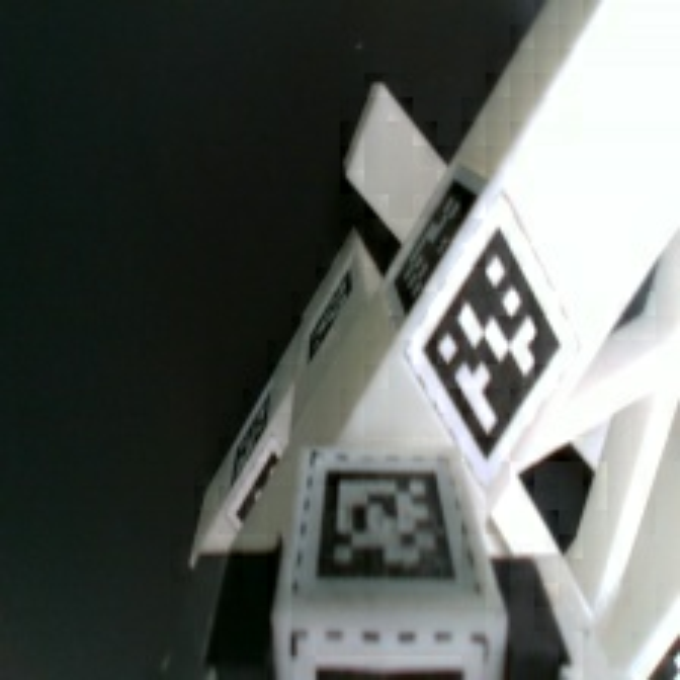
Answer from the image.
Operator: What's the depth of the large tag at pixel <487, 323> in this frame? Tell me briefly.
Robot: The depth is 10.2 cm.
Operator: Does the spot at <663, 168> lie farther from the camera than the spot at <195, 40>? Reply YES or NO.
Robot: NO
Operator: At what distance from the camera does the spot at <517, 180> appear? Tell me briefly.
Robot: 10.0 cm from the camera.
Operator: What is the distance between the camera and the spot at <86, 635>? Tell me briefly.
Robot: Approximately 21.8 cm.
